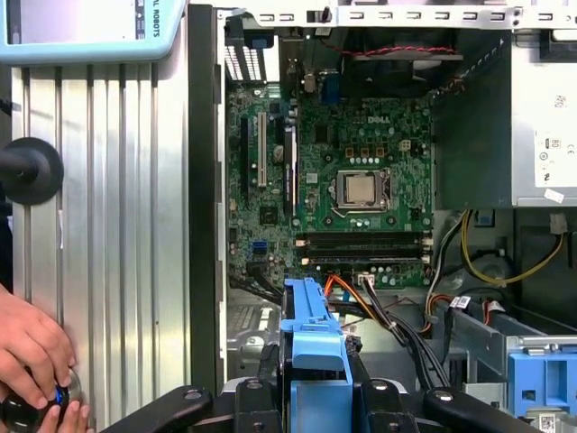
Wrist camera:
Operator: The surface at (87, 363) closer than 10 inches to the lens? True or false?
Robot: False.
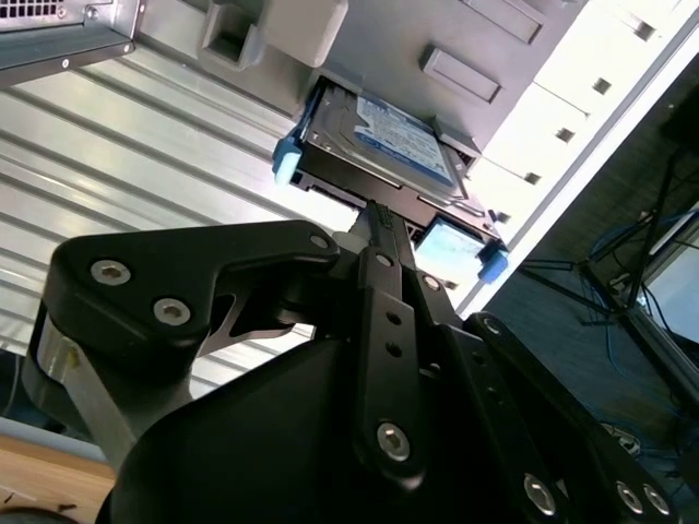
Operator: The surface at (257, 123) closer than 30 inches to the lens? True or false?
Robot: True.
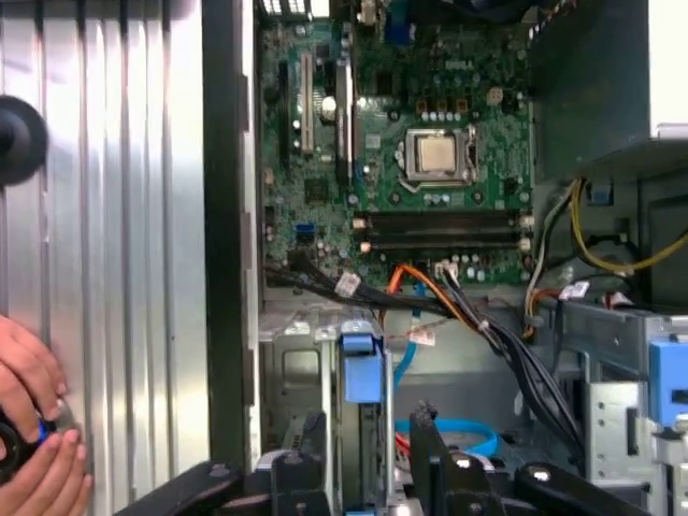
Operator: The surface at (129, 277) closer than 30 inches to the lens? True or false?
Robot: True.
